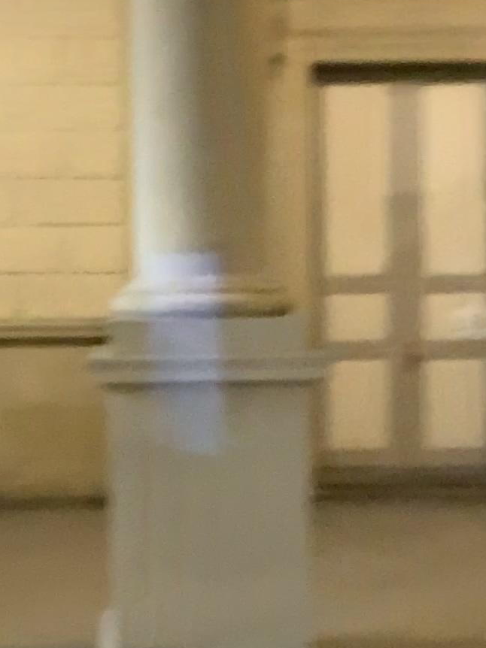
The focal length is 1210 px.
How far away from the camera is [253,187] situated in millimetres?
4567

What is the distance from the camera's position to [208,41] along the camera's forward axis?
14.7 ft

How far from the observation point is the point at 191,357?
4.39 meters

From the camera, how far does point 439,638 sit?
16.3 feet

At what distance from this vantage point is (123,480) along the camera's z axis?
441 cm

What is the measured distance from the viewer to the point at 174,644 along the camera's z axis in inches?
174

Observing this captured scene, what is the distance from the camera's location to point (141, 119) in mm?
4518

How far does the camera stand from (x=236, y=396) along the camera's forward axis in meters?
4.41

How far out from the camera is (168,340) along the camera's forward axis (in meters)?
4.38
